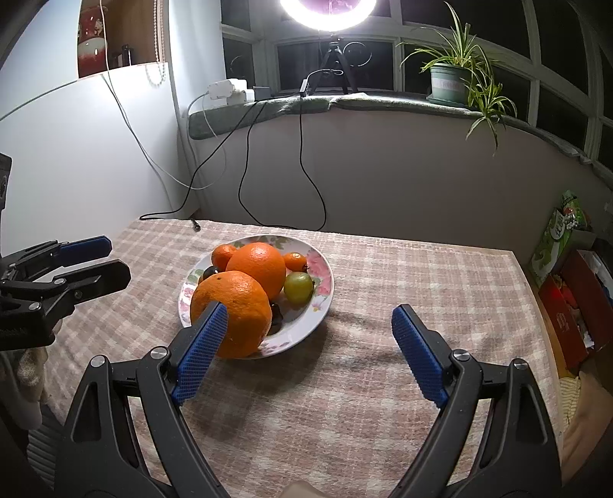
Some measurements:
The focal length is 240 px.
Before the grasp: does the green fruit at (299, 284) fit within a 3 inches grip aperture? Yes.
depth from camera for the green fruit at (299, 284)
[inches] 9.6 inches.
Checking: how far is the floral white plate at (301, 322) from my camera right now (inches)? Close to 8.8 inches.
